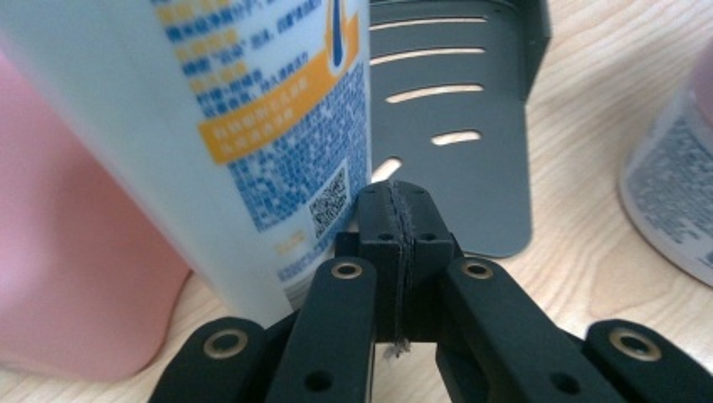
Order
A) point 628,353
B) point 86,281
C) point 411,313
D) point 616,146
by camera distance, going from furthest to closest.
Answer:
point 616,146 > point 86,281 > point 411,313 > point 628,353

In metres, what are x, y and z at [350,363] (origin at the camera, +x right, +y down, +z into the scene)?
(-0.001, 0.022, 0.049)

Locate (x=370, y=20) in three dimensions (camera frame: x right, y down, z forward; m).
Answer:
(0.010, -0.131, 0.262)

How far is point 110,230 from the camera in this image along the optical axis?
104 mm

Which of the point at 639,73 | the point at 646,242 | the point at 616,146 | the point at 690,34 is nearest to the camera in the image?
the point at 646,242

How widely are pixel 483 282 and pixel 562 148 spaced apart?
0.484ft

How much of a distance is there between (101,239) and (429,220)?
0.297 feet

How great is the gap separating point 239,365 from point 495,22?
275 mm

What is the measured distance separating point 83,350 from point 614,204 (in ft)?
0.674

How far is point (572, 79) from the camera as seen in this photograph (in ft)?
0.708

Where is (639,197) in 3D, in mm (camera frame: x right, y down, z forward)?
(116, -2, 148)

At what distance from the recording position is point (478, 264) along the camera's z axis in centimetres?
7.3

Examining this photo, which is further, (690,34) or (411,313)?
(690,34)

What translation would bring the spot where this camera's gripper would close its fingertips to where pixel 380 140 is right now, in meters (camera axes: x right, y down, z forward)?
(0.003, -0.039, 0.076)

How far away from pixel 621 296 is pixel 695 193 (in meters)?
0.043

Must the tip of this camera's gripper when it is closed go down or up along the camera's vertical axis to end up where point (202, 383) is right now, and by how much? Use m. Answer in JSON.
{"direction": "down", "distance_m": 0.017}

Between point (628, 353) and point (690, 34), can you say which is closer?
point (628, 353)

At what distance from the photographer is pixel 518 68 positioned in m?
0.221

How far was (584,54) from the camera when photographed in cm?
23.1

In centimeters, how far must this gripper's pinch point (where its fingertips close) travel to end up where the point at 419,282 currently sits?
3.8

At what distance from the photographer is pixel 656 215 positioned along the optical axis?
140 mm

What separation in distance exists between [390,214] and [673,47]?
26.3 centimetres

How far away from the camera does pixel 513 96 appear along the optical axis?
0.206m

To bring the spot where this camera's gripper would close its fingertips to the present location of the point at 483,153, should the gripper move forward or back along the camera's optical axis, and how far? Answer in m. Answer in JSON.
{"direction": "forward", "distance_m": 0.067}

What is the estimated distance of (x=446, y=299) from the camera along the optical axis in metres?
0.069

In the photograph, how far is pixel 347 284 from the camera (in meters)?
0.066

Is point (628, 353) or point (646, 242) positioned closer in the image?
point (628, 353)
